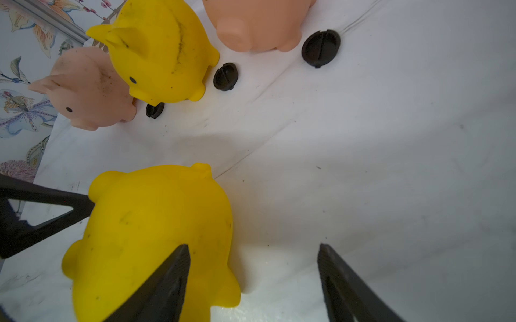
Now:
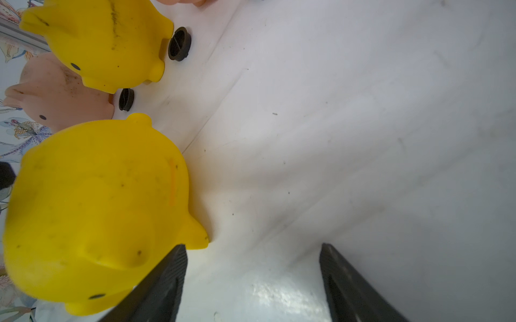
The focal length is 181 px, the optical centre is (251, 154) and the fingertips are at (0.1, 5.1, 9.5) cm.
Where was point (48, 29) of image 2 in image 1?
[123, 49]
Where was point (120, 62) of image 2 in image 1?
[174, 84]
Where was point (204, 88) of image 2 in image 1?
[248, 124]
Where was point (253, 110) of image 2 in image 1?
[297, 158]
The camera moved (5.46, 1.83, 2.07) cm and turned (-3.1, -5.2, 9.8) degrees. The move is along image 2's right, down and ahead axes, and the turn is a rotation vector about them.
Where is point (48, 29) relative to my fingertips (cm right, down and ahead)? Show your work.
Match in image 1: (123, 49)
Lens distortion: small
With the camera's turn undone = (123, 49) rotated by (3.1, 5.2, -9.8) degrees = (127, 64)
Parallax in x = 127 - 48 = 79 px
Pixels from centre = 127 - 251 = -124 px
Depth = (focal length * move right - pixels from centre * move ahead) / parallax = (181 * 5.46 - (-124) * 2.07) / 79 = (988.26 - (-256.68)) / 79 = 1244.94 / 79 = 15.8 cm
Right of the camera ~ -17.9 cm
Down from the camera ~ -10.2 cm
From the fingertips = (right, down, depth) - fingertips = (-17.9, -10.2, 15.8) - (0.1, 5.1, 9.5) = (-18.0, -15.3, 6.3) cm
Between the fingers? no
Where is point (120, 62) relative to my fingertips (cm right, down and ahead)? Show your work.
Match in image 1: (174, 84)
Lens distortion: small
With the camera's turn undone = (174, 84) rotated by (3.1, 5.2, -9.8) degrees = (180, 88)
Parallax in x = 180 - 120 = 60 px
Pixels from centre = 180 - 251 = -71 px
Depth = (focal length * move right - pixels from centre * move ahead) / parallax = (181 * 5.46 - (-71) * 2.07) / 60 = (988.26 - (-146.97)) / 60 = 1135.23 / 60 = 18.9 cm
Right of the camera ~ -13.8 cm
Down from the camera ~ -9.0 cm
From the fingertips = (right, down, depth) - fingertips = (-13.8, -9.0, 18.9) - (0.1, 5.1, 9.5) = (-13.9, -14.1, 9.4) cm
Between the fingers? no
